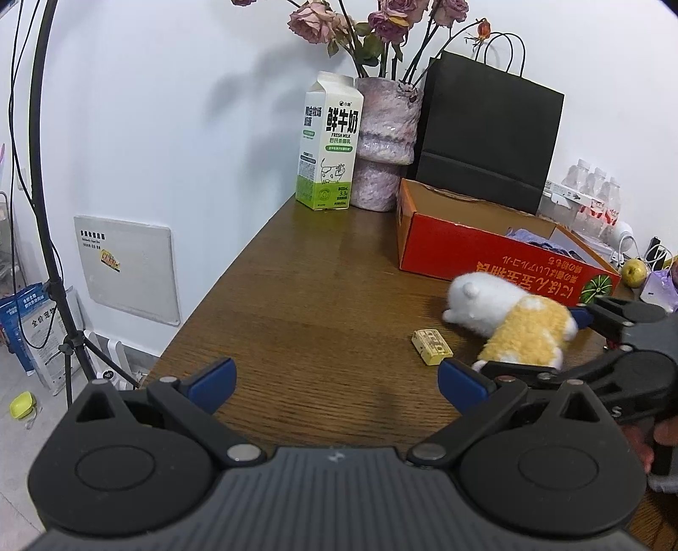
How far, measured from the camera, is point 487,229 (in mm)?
536

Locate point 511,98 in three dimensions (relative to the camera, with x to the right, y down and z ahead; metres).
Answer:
(0.312, -0.331, 0.431)

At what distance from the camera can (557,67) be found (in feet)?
1.48

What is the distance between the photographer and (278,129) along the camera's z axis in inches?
24.09

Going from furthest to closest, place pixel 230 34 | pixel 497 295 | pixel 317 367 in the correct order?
pixel 230 34, pixel 497 295, pixel 317 367

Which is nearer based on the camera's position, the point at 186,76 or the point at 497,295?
the point at 497,295

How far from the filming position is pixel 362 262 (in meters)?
0.37

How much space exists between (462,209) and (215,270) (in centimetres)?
61.9

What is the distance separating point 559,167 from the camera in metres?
0.57

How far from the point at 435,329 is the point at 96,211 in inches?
38.61

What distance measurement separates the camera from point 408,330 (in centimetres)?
26.6

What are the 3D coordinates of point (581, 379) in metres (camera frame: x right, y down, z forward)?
(0.132, 0.052, 0.127)

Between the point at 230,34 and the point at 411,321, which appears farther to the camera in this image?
the point at 230,34

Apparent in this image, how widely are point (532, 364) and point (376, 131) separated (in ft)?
1.43

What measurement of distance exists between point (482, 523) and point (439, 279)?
0.34 meters

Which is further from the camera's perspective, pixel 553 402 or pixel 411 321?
pixel 411 321

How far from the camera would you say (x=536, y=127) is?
17.37 inches

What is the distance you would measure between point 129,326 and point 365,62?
1.06 meters

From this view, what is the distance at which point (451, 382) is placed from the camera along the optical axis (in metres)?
0.12

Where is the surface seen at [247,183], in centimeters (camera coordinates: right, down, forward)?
(-20.6, -22.6, 67.6)

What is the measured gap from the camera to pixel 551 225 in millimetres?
507

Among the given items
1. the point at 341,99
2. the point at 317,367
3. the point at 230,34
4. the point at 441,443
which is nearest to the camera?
the point at 441,443

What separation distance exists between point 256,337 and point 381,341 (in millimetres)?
98
